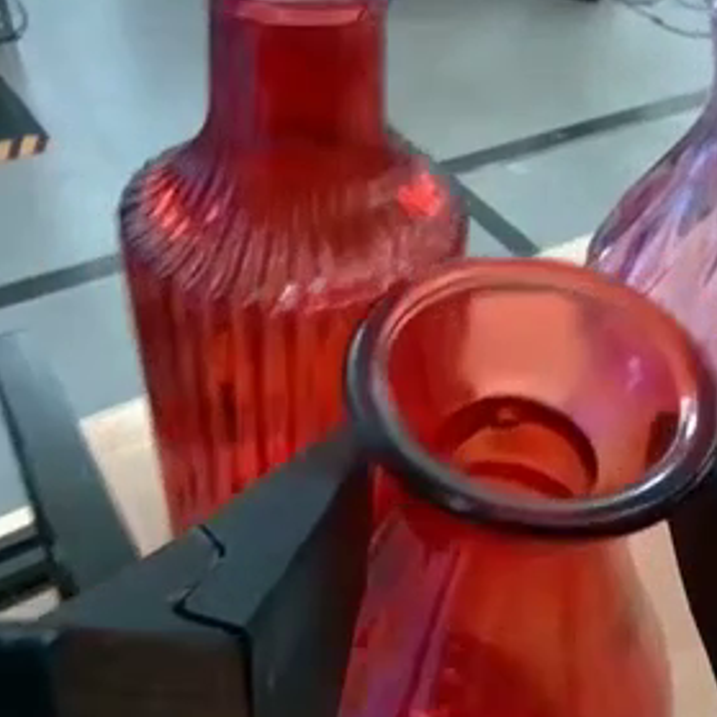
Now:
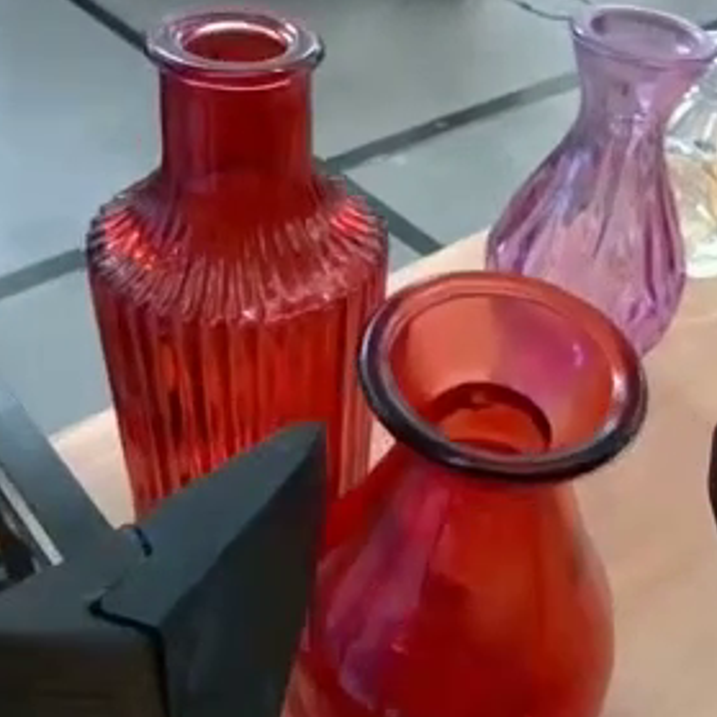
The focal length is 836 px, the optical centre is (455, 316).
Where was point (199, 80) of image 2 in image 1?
[251, 11]
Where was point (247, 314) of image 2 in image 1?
[287, 297]
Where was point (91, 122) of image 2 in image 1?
hidden
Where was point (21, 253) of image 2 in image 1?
hidden
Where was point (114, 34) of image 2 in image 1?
hidden
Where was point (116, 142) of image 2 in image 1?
hidden
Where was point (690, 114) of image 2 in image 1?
out of view
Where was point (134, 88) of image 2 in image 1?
hidden
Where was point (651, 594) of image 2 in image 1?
out of view
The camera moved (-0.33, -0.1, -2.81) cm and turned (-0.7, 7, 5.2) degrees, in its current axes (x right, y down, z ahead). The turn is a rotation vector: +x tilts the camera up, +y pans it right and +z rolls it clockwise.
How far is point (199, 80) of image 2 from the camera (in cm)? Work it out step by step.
Match in image 1: (251, 11)
Lens distortion: small
Without the rotation = (251, 11) rotated by (0.7, -7, -5.2) degrees = (109, 12)
Disparity in x = 109 − 199 = -90 px
Pixels from centre = 109 − 455 = -346 px
Depth = (focal length × move right − pixels from centre × move ahead) ÷ disparity = (836 × (-0.33) − (-346) × (-2.81)) ÷ (-90) = (-275.88 − 972.26) ÷ (-90) = -1248.14 ÷ (-90) = 13.9 cm
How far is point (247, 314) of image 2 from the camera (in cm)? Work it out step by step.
Match in image 1: (287, 297)
Lens distortion: small
Without the rotation = (287, 297) rotated by (0.7, -7, -5.2) degrees = (176, 307)
Disparity in x = 176 − 247 = -71 px
Pixels from centre = 176 − 455 = -279 px
Depth = (focal length × move right − pixels from centre × move ahead) ÷ disparity = (836 × (-0.33) − (-279) × (-2.81)) ÷ (-71) = (-275.88 − 783.99) ÷ (-71) = -1059.87 ÷ (-71) = 14.9 cm
